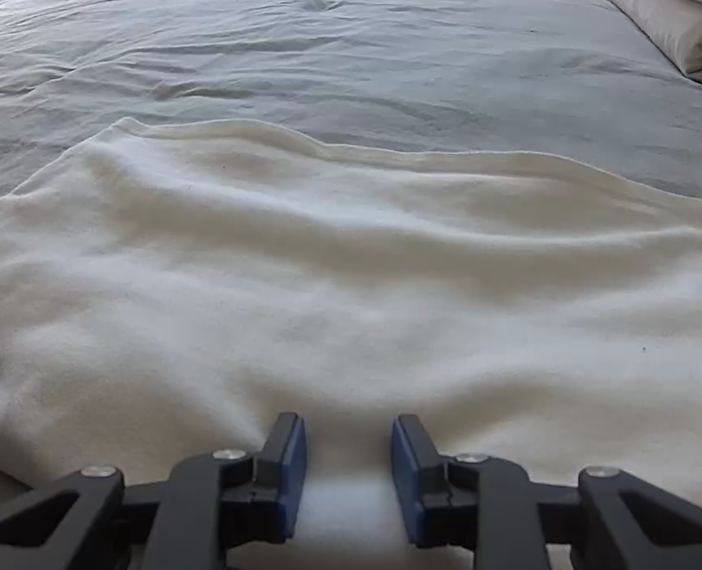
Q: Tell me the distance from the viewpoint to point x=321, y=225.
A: approximately 9.9 in
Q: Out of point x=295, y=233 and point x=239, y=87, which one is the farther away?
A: point x=239, y=87
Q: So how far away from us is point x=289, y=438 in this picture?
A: approximately 4.7 in
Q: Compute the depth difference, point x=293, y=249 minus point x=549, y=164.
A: approximately -2.0 in
